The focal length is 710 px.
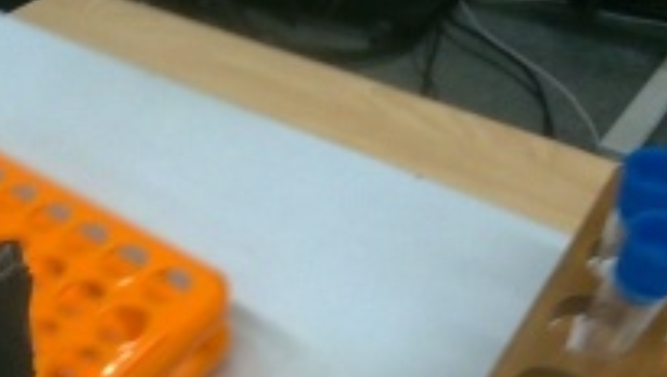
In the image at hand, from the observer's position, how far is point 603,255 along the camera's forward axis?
0.717 feet

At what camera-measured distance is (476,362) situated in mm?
289

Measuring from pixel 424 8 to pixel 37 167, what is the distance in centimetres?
147.4

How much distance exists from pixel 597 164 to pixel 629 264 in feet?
0.883

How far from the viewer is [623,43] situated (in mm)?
1789

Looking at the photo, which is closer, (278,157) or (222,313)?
(222,313)

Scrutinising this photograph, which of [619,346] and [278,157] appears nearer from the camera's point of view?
[619,346]

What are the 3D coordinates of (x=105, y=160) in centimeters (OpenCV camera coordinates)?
(-12.9, -1.6, 39.4)

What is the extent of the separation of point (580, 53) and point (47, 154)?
1581 mm

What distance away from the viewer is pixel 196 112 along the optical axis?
16.91 inches

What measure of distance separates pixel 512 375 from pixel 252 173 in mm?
227

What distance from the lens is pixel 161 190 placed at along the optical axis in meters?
0.374

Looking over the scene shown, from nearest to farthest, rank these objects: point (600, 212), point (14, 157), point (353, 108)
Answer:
point (600, 212) → point (14, 157) → point (353, 108)

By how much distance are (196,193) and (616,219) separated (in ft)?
0.749

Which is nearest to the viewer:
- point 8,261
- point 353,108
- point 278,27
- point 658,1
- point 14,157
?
point 8,261

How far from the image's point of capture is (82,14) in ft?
1.893

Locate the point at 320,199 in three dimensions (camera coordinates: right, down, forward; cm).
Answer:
(-0.7, 0.6, 36.7)

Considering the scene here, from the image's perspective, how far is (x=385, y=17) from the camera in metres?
1.666

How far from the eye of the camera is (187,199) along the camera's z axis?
368 mm

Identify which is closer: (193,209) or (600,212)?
(600,212)

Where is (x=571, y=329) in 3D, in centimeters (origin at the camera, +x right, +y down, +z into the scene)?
(6.4, 3.9, 19.6)

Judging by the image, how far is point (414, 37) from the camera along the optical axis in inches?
69.76

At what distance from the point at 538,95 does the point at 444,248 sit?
53.30 inches
